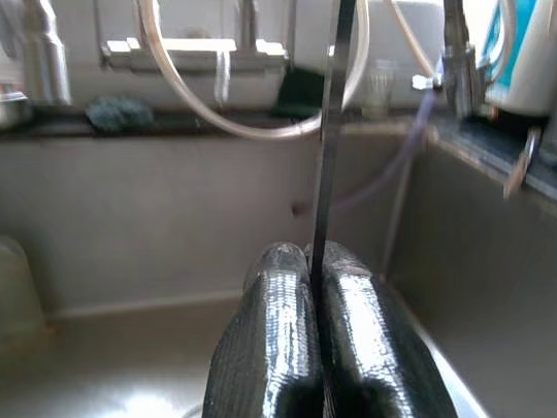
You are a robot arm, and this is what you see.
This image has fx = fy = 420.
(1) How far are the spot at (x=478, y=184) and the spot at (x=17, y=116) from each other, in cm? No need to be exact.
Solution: 44 cm.
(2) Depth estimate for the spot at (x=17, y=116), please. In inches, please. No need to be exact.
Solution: 15 in.
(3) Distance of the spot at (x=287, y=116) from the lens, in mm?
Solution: 462 mm.
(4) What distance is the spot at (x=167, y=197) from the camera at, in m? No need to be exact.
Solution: 0.45 m.
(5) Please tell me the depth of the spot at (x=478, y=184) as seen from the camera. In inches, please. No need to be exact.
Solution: 16 in.
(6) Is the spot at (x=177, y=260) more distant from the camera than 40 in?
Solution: No.
